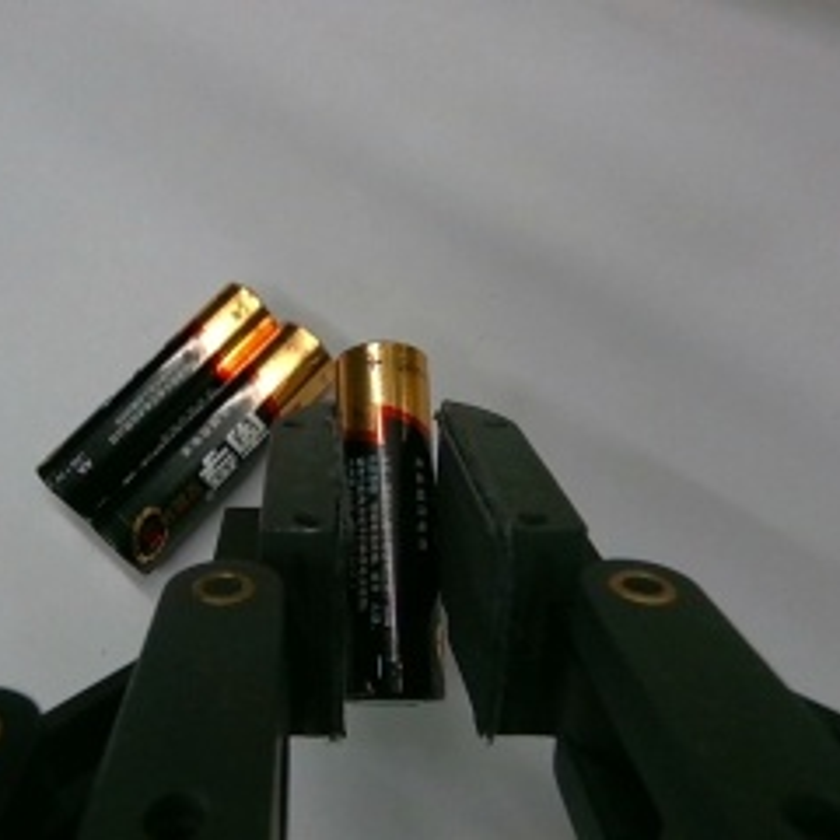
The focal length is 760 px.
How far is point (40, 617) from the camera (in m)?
0.131
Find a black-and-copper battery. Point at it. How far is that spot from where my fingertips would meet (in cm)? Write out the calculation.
Where the fingertips would meet: pixel (384, 463), depth ≈ 11.2 cm
Black-and-copper battery: pixel (393, 670), depth ≈ 8.2 cm
Ahead = object depth − fingertip depth = 8.2 − 11.2 = -3.0 cm
Right of the fingertips ≈ -0.1 cm
Down from the fingertips ≈ 2.0 cm
Total distance = √(ahead² + right² + down²) = √((-3.0)² + (-0.1)² + 2.0²) = 3.6 cm
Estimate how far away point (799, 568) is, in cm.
11.5
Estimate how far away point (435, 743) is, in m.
0.112
